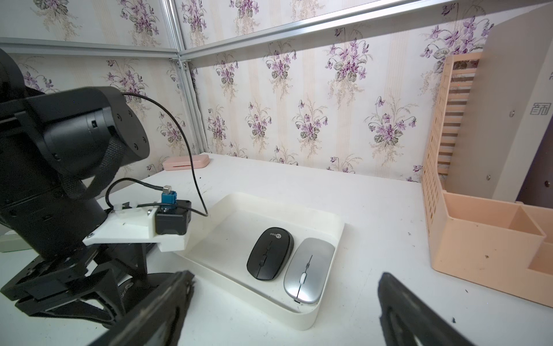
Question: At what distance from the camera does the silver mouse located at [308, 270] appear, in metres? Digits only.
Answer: 0.29

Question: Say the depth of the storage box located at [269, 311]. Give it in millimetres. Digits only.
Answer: 244

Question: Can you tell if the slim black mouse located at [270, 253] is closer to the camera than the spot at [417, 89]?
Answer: Yes

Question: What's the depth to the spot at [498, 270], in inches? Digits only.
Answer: 9

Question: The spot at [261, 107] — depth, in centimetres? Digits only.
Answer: 71

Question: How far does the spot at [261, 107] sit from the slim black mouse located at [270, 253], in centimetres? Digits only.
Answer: 52

